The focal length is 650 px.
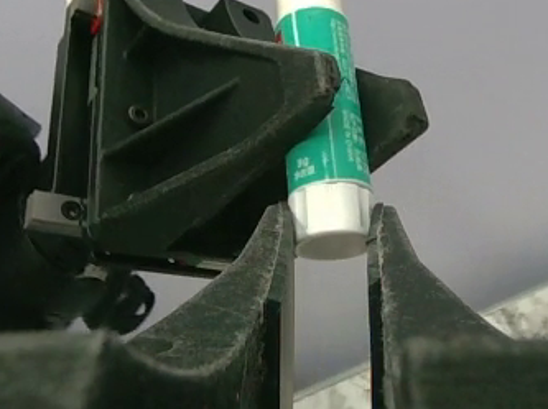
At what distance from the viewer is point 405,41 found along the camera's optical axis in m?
0.630

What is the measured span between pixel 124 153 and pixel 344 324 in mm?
614

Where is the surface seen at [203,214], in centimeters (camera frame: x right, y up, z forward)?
(-1.8, -0.2, 17.3)

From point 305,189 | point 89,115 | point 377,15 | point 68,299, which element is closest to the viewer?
point 305,189

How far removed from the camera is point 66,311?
0.285m

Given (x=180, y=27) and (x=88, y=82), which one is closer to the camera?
(x=180, y=27)

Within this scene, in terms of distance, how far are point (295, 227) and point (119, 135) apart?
8.0 centimetres

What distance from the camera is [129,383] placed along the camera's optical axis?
0.138ft

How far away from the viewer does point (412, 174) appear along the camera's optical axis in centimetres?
69.6

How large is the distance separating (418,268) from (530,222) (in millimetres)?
694

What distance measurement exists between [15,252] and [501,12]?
532mm

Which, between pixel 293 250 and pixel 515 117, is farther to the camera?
pixel 515 117

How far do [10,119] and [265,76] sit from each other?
0.144 m

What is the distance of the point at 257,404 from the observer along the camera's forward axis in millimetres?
71

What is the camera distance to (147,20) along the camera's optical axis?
0.191m

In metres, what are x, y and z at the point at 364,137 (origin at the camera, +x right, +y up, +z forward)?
(0.022, 0.016, 0.153)

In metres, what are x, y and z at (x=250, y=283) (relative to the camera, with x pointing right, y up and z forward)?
(-0.003, -0.012, 0.102)

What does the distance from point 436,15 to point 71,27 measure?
1.568 feet

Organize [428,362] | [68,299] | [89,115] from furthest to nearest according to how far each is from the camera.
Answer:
[68,299] → [89,115] → [428,362]

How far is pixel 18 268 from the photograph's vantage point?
0.269 metres

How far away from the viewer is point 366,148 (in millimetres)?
150

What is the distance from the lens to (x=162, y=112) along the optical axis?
0.198 m
